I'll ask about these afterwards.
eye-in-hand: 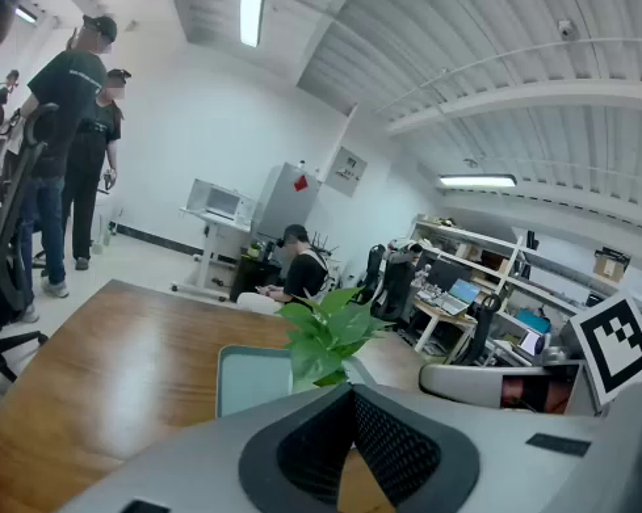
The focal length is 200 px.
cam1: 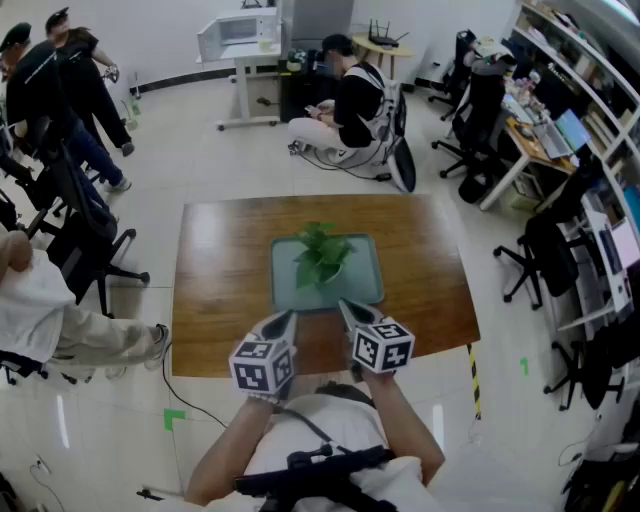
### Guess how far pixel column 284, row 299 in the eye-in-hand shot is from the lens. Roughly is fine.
58 inches

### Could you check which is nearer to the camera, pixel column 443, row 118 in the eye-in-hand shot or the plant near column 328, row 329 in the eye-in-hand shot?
The plant near column 328, row 329 in the eye-in-hand shot

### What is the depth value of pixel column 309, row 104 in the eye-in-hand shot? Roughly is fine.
101 inches

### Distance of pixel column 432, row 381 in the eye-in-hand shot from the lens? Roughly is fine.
5 inches

